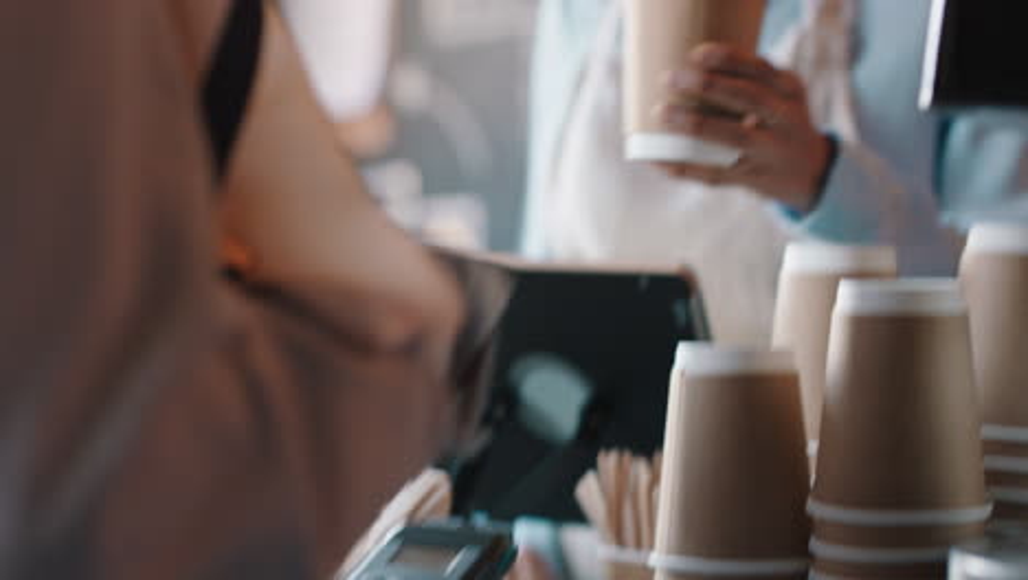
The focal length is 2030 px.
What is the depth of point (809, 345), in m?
1.198
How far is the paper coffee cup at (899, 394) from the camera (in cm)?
104.0
